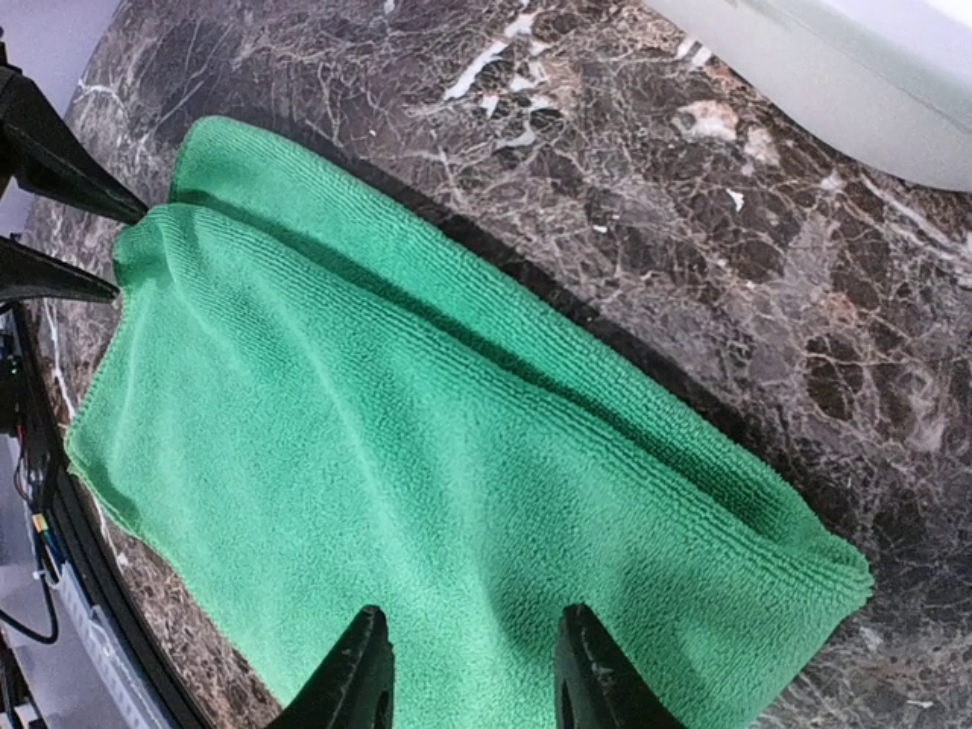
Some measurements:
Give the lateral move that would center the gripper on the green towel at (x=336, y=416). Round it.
left by 4 cm

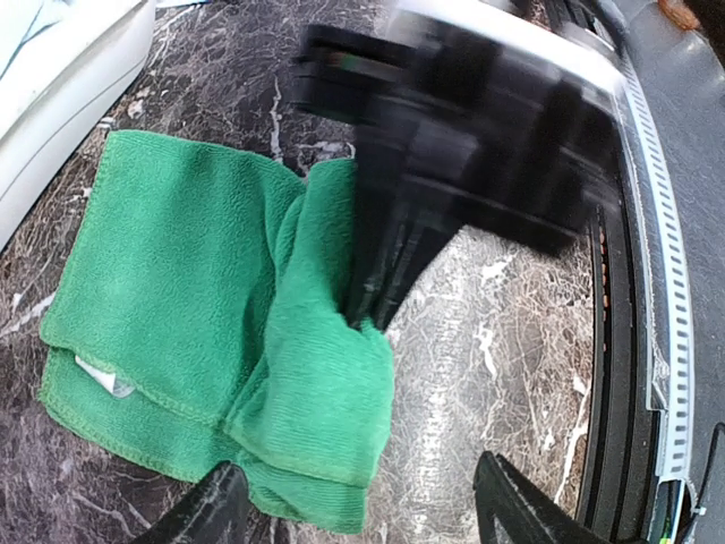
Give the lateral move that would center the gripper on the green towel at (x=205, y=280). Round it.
left by 7 cm

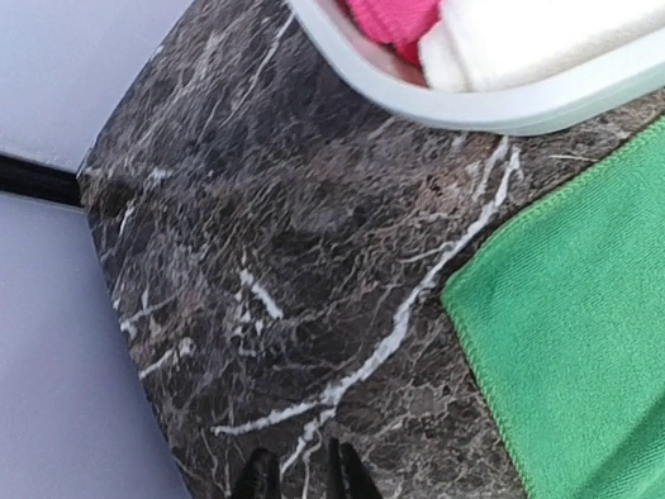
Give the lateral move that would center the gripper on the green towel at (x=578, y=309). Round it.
right by 11 cm

